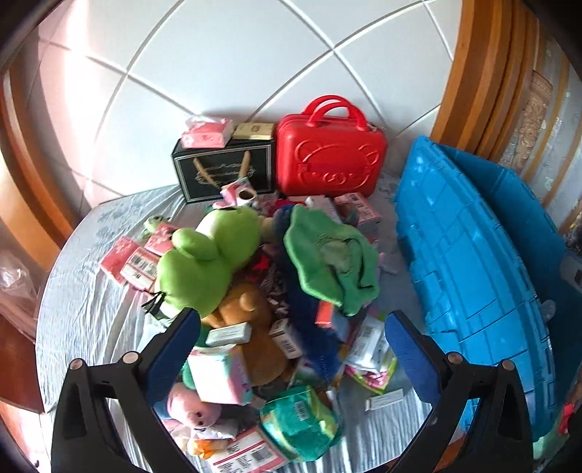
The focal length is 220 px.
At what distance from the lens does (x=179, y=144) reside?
511mm

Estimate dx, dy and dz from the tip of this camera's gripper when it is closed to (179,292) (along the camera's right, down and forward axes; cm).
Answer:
(-13.6, 2.0, 11.4)

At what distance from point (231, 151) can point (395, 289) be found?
0.521m

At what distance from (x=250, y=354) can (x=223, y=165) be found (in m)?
0.458

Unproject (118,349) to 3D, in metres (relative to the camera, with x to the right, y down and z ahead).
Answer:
(-0.373, 0.220, 0.341)

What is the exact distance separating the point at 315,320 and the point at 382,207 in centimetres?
46.9

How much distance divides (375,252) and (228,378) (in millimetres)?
357

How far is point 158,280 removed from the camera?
0.803 feet

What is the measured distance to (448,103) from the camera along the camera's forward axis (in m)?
0.507

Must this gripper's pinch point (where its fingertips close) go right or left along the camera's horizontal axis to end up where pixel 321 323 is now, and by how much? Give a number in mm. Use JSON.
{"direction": "right", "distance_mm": 45}

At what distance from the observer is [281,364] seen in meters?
0.328

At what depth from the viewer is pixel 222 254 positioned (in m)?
0.312

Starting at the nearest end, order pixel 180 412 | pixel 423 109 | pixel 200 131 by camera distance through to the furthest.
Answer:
1. pixel 180 412
2. pixel 200 131
3. pixel 423 109

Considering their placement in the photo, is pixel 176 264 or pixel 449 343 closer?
pixel 176 264

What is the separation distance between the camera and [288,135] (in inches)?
18.96

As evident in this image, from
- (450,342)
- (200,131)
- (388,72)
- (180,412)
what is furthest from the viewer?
(388,72)

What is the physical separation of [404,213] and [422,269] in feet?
0.443

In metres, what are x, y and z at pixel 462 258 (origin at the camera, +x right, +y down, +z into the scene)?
(0.263, 0.016, 0.272)

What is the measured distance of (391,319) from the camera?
104mm

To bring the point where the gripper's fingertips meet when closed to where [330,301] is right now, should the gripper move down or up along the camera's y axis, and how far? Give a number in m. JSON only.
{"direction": "down", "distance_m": 0.045}

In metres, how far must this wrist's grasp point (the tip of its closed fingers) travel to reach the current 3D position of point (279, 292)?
0.206

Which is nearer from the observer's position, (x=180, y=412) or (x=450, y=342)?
(x=180, y=412)

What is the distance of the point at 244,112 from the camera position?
55.5 cm

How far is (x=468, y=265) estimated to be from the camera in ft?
0.846

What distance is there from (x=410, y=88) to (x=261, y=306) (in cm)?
80.7

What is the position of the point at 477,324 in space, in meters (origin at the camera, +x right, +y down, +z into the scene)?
(0.268, 0.110, 0.225)

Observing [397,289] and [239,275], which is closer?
[239,275]
